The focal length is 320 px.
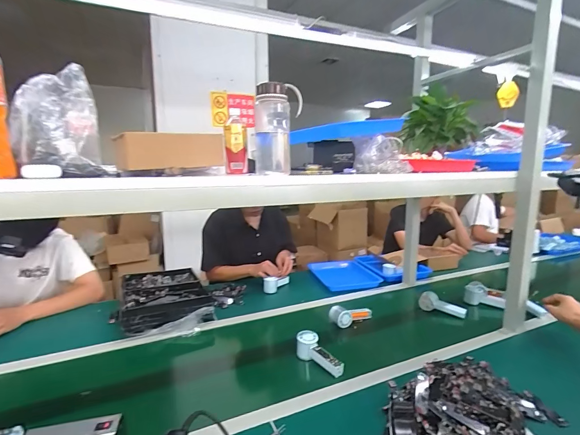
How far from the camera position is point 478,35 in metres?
1.245

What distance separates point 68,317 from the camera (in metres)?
1.096

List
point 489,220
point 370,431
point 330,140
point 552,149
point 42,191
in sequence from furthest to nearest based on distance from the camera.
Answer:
point 489,220
point 552,149
point 330,140
point 370,431
point 42,191

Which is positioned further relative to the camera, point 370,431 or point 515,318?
point 515,318

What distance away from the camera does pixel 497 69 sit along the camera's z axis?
1613 millimetres

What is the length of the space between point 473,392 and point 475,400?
2.7cm

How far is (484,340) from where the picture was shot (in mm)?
948

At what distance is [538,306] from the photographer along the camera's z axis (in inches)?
42.83

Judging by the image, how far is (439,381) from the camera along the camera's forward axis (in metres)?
0.687

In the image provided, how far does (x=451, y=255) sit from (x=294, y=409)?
124.2 centimetres

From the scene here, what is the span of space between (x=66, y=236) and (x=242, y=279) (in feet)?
2.395

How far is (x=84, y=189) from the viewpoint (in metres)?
0.506

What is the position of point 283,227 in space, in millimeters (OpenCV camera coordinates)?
(-31, 50, 1536)

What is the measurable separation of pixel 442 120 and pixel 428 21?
40.9cm

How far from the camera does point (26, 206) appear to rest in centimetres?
47.3

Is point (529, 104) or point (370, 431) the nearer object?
point (370, 431)

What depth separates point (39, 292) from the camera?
4.059ft

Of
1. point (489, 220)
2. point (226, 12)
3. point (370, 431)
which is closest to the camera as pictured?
point (370, 431)

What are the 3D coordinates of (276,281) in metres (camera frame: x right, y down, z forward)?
(-0.059, 0.272, 1.362)

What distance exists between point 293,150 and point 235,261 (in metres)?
0.807

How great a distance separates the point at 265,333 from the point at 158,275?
512 mm

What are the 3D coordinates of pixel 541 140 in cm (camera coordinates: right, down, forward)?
(70.5, -21.5, 89.3)

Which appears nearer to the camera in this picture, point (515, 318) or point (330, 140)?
point (330, 140)
